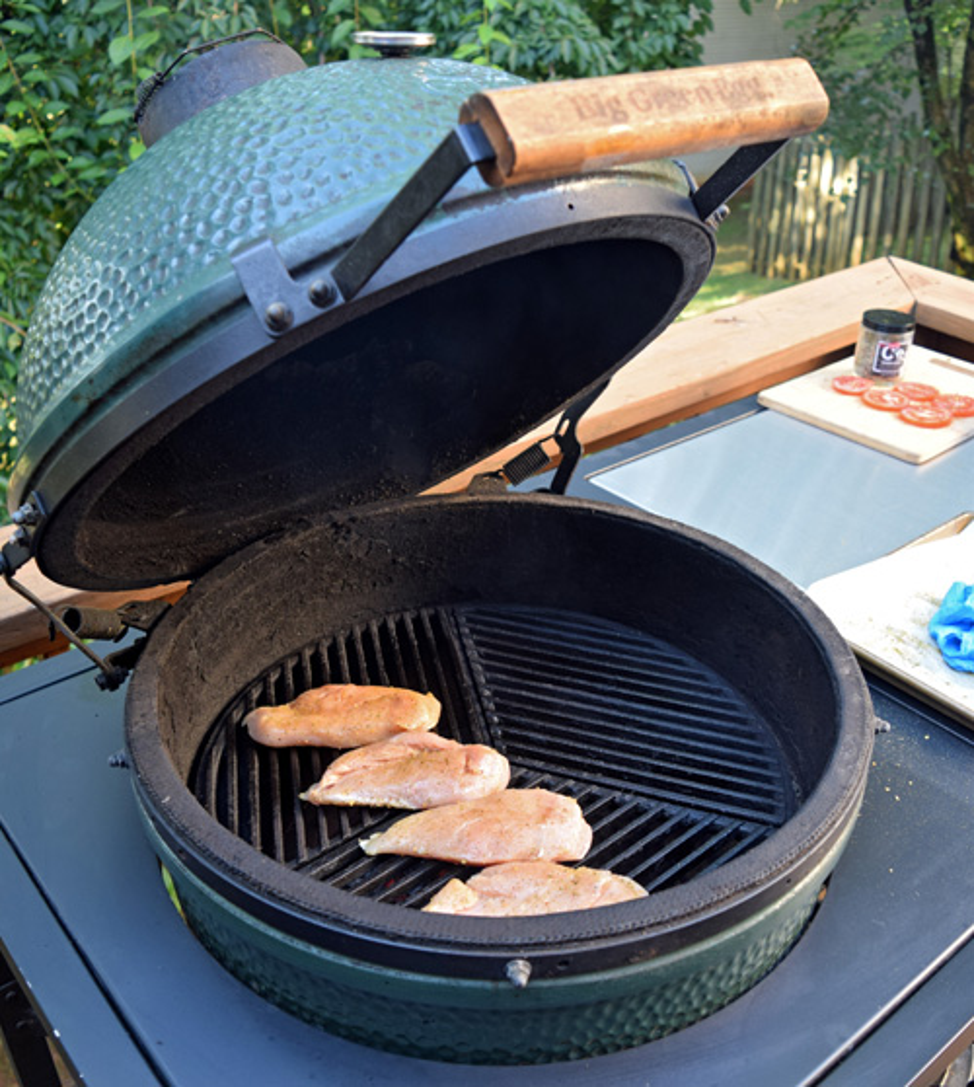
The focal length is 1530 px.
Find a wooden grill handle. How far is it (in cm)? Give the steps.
Position in the image: (643, 117)
Edge pixels: (464, 121), (823, 94)
Size in pixels = √((823 − 464)² + (121 − 94)²) = 360 px
Physical size ≈ 21.0 cm
Distance = focal length × physical size ÷ size in pixels = 1530 × 21.0 ÷ 360 = 89.2 cm
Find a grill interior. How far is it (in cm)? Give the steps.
Position in the image: (552, 733)
Edge pixels: (201, 750), (780, 750)
Size in pixels = 780 − 201 = 579 px
Physical size ≈ 50.8 cm
Distance = focal length × physical size ÷ size in pixels = 1530 × 50.8 ÷ 579 = 134.2 cm
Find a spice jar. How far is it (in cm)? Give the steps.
Position in the image: (883, 343)
Edge pixels: (869, 376), (897, 310)
Size in pixels = √((897 − 869)² + (376 − 310)²) = 72 px
Physical size ≈ 9.0 cm
Distance = focal length × physical size ÷ size in pixels = 1530 × 9.0 ÷ 72 = 191.2 cm
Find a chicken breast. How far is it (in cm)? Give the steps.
Position in the image: (491, 830)
Edge pixels: (361, 842), (587, 824)
Size in pixels = √((587 − 361)² + (842 − 824)²) = 227 px
Physical size ≈ 17.6 cm
Distance = focal length × physical size ÷ size in pixels = 1530 × 17.6 ÷ 227 = 118.6 cm
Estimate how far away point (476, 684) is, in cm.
141.8
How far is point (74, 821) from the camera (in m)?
1.247
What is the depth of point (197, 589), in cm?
127.7
